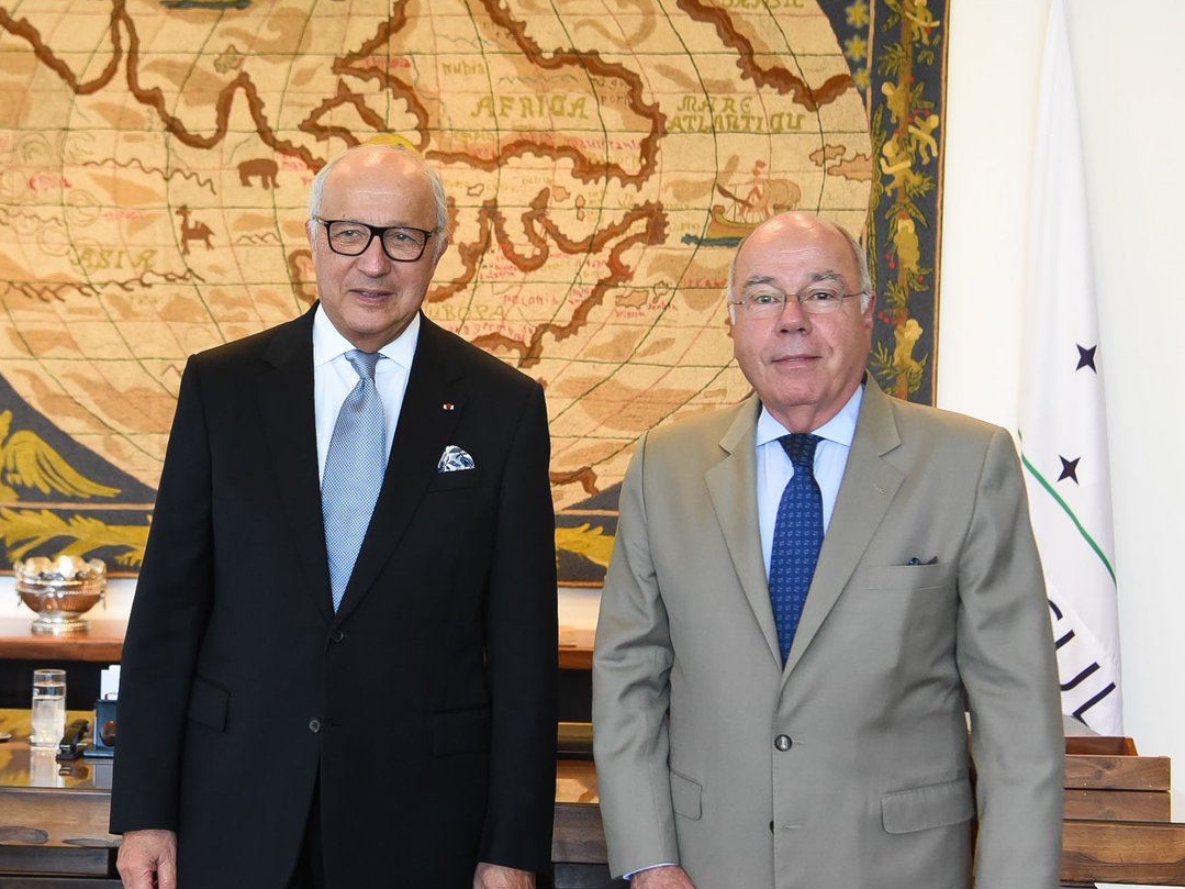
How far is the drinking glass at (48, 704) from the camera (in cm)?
276.6
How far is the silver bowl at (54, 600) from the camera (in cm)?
388.7
